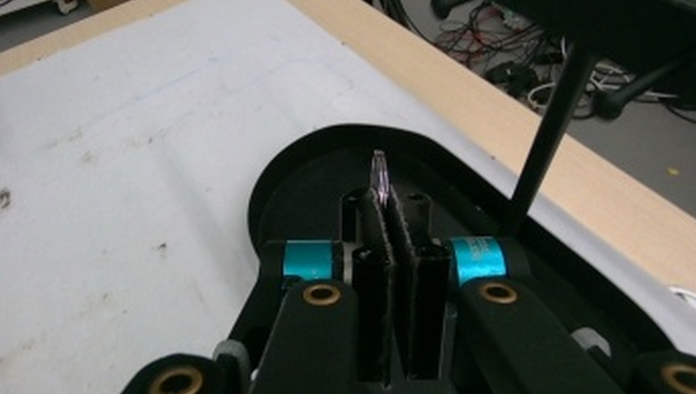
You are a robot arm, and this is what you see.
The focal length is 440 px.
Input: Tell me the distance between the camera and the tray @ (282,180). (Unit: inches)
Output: ~13.4 inches
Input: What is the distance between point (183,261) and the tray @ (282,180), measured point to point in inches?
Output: ~3.7 inches
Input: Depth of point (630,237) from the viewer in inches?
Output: ~13.1 inches
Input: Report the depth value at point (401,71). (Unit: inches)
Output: ~17.2 inches
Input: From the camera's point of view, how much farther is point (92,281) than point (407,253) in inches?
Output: ~8.5 inches
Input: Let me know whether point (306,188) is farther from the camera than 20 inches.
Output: no
